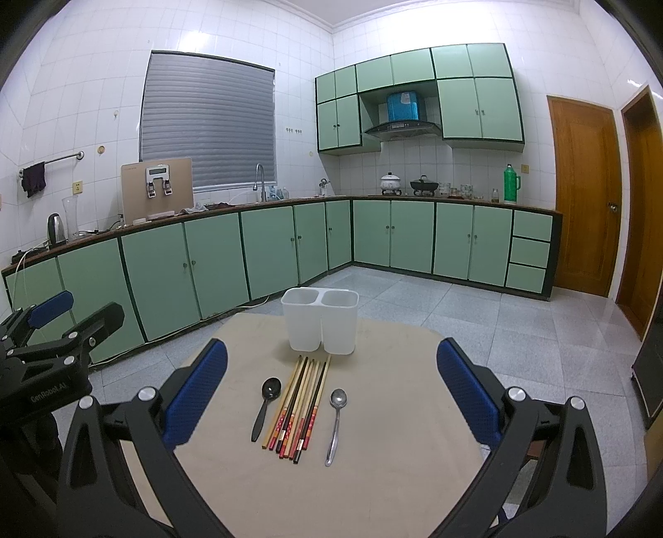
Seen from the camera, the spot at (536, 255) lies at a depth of 1602 mm.
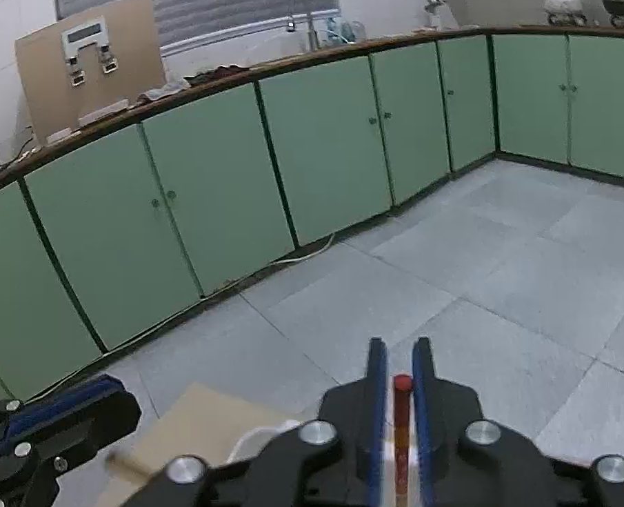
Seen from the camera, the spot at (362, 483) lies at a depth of 67 mm.
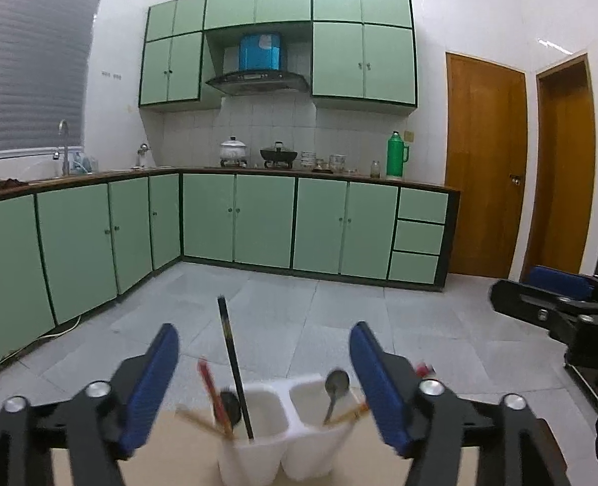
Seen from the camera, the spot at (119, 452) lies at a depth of 58 mm.
